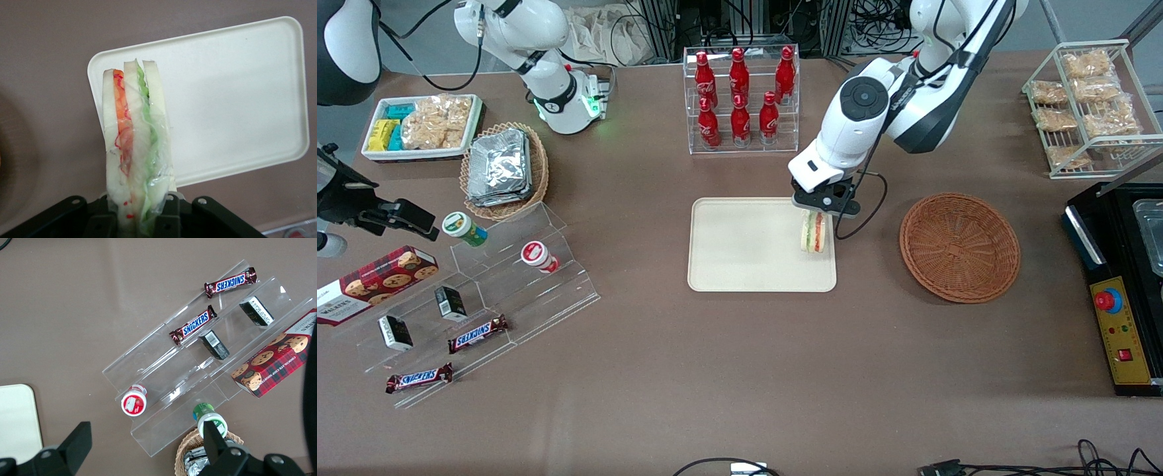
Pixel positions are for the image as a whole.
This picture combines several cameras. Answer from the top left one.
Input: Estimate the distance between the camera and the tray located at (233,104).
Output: approximately 35.5 centimetres
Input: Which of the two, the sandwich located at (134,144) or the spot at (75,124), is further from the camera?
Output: the spot at (75,124)
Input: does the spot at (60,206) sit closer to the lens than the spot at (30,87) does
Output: yes
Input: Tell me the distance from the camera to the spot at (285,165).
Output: approximately 38.5 centimetres
